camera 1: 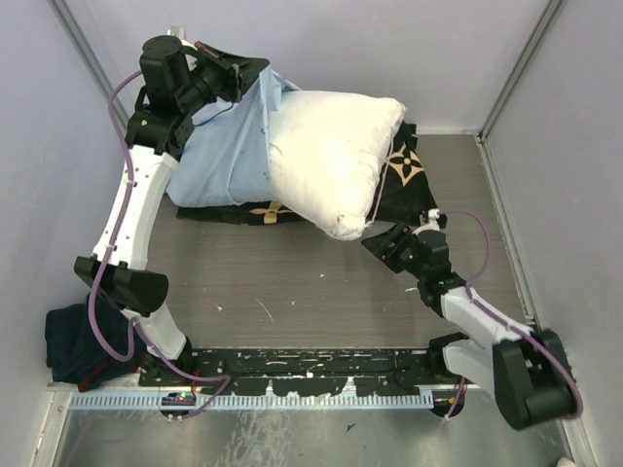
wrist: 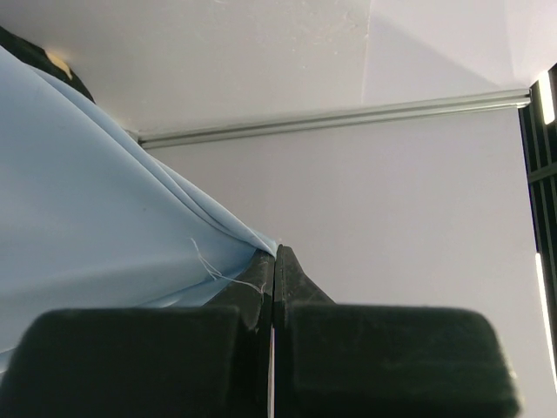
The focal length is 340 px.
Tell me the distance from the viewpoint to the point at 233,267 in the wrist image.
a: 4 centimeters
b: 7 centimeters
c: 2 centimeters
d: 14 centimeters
d: 14 centimeters

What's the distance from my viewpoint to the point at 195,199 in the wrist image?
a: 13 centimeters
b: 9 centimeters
a: 13 centimeters

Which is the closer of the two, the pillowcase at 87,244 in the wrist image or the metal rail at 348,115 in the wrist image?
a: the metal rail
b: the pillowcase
b: the pillowcase

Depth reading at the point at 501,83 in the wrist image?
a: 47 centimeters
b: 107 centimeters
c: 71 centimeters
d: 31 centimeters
c: 71 centimeters

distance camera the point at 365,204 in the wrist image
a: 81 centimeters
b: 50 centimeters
a: 81 centimeters

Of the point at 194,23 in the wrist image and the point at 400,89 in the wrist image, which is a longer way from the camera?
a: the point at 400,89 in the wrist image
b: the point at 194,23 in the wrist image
a: the point at 400,89 in the wrist image

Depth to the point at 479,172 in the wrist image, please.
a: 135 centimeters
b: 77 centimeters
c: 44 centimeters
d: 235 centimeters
b: 77 centimeters

